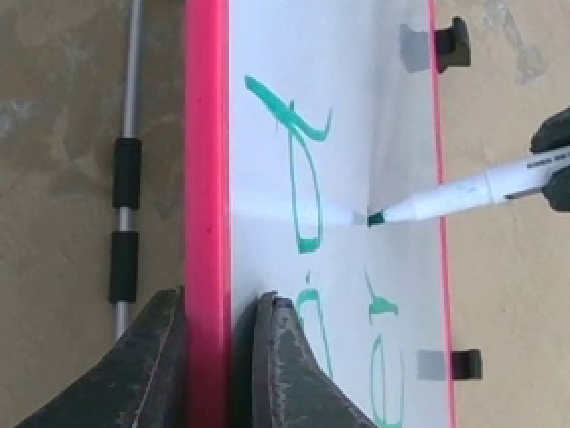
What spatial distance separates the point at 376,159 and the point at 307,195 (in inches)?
3.22

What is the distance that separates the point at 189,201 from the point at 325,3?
0.10m

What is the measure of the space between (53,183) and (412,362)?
14.0 cm

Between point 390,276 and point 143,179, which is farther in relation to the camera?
point 143,179

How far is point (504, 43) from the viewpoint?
0.48m

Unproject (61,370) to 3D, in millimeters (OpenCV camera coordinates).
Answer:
(-78, 54, 305)

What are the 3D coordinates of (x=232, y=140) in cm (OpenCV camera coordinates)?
(-0.8, -1.2, 13.8)

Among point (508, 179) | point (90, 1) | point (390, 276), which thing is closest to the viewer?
point (508, 179)

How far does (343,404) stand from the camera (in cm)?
9.8

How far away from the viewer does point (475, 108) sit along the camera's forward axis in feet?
1.50

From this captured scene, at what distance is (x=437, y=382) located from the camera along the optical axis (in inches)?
12.96

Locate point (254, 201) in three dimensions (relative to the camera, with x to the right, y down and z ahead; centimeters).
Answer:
(-0.5, -0.2, 14.6)

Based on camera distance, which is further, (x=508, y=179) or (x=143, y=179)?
(x=143, y=179)

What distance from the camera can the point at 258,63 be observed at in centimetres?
15.4

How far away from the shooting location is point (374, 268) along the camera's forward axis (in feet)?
0.80

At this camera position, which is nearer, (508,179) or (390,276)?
(508,179)

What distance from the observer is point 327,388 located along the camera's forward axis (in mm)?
102

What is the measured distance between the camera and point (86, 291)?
1.030 feet

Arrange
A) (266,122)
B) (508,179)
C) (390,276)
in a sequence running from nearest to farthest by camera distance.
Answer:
(266,122)
(508,179)
(390,276)

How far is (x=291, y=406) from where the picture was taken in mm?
95

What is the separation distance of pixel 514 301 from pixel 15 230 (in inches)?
10.42

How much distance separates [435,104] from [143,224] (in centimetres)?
14.7
